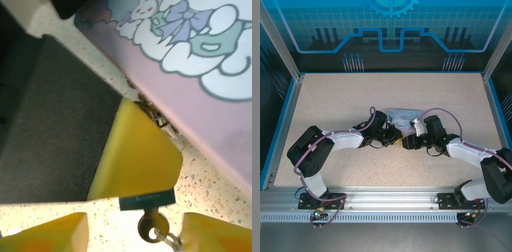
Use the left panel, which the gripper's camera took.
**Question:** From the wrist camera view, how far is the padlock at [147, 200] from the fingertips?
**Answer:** roughly 1.1 centimeters

